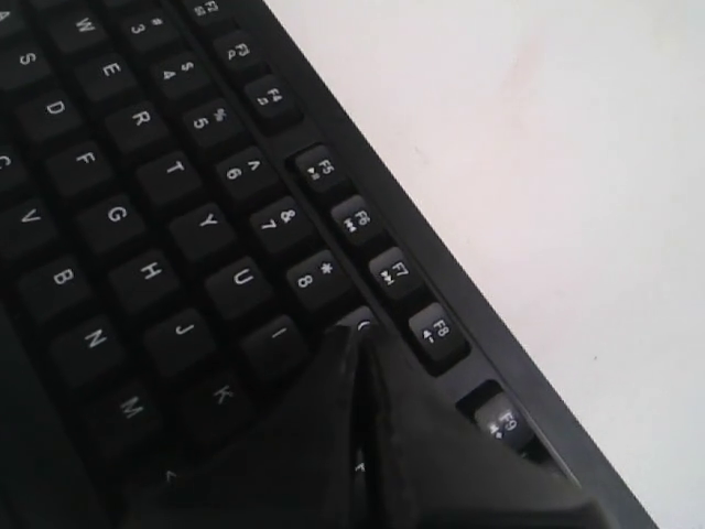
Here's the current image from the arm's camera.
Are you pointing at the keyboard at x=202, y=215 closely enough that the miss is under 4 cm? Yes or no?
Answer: No.
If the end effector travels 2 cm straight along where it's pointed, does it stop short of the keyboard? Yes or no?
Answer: Yes.
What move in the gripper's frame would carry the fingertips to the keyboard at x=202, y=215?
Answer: Left: 4.2 cm, then up: 2.8 cm, then forward: 4.2 cm.
